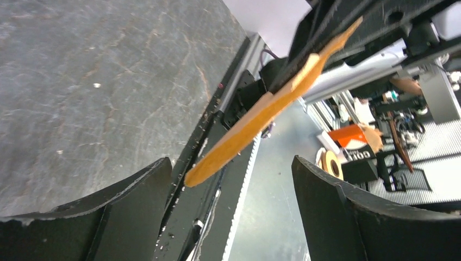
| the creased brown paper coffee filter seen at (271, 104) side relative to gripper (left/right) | Right. |
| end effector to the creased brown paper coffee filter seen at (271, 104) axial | 0.3 in. |
